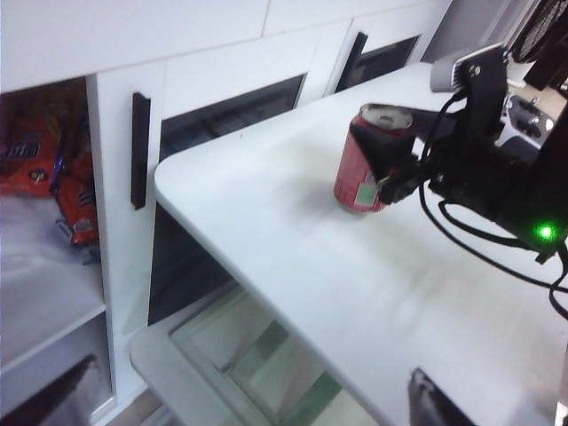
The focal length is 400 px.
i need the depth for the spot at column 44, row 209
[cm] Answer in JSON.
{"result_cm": 67.1}
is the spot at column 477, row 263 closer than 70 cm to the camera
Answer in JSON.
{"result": true}
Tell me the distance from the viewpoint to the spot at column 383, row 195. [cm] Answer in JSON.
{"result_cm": 35.2}
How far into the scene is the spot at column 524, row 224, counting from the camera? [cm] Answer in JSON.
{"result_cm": 31.1}
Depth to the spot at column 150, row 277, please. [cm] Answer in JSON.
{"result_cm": 63.1}
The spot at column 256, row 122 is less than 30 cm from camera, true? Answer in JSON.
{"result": false}
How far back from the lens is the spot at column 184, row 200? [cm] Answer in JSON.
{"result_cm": 41.8}
